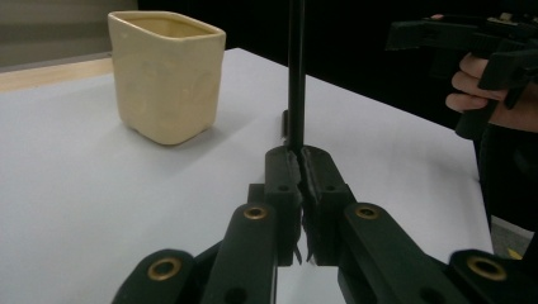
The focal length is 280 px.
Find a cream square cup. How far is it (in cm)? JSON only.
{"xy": [169, 46], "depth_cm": 21.6}
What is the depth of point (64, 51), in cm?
127.2
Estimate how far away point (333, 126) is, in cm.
39.7
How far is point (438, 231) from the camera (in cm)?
26.4
